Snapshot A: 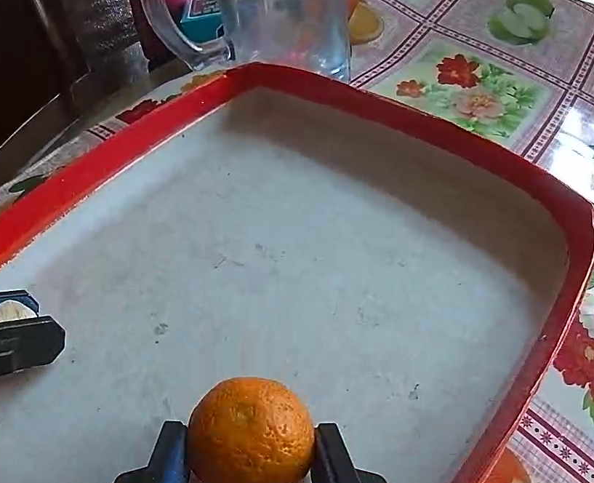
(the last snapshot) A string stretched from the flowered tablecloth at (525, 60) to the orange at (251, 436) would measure 32 cm.
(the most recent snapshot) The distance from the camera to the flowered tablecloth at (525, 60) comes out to 29 cm.
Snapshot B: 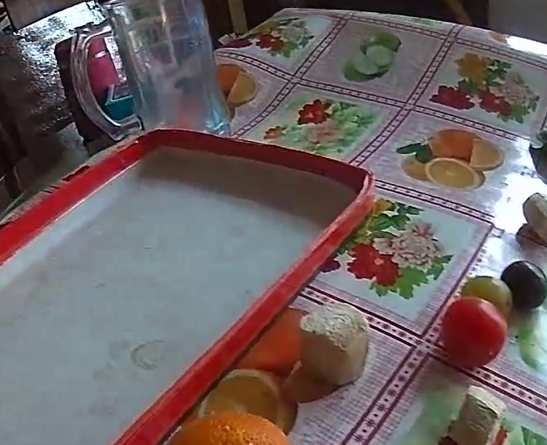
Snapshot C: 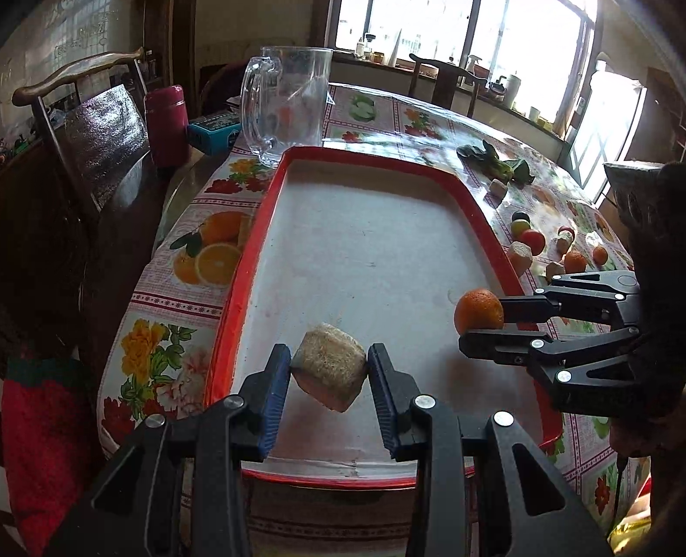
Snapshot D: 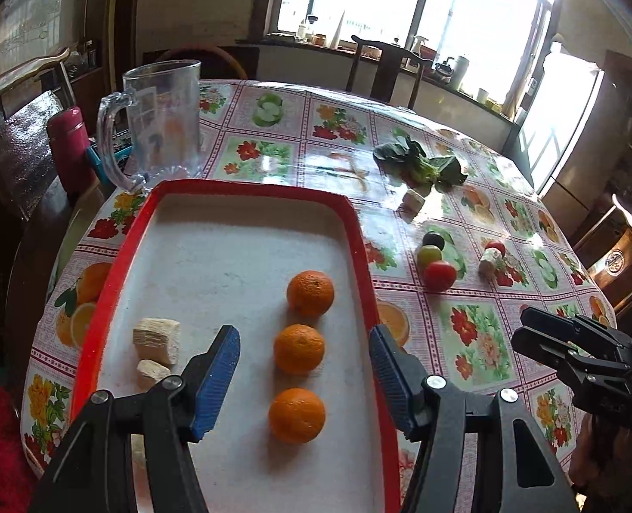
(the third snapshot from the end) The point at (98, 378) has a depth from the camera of 23 cm.
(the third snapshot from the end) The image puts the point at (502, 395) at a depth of 20 cm.
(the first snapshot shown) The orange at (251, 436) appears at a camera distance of 10 cm.
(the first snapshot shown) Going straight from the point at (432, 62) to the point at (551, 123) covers 10 cm.
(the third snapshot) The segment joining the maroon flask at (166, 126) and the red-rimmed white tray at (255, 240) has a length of 30 cm.
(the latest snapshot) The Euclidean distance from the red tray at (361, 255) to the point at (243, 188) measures 14 cm.
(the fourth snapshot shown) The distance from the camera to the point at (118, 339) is 15 cm.
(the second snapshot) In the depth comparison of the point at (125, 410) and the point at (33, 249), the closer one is the point at (125, 410).
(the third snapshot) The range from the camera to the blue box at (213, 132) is 28 cm.
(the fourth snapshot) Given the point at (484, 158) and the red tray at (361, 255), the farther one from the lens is the point at (484, 158).
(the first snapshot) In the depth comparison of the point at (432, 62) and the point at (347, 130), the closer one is the point at (347, 130).
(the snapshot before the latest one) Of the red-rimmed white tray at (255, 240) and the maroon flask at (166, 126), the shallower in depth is the red-rimmed white tray.
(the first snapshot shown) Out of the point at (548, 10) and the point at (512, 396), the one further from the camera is the point at (548, 10).
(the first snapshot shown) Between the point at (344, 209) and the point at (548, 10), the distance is 30 cm.
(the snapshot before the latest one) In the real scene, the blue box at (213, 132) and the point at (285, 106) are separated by 12 cm, point to point.
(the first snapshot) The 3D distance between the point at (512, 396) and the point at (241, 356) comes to 9 cm.
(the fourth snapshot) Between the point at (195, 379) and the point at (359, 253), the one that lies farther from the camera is the point at (359, 253).
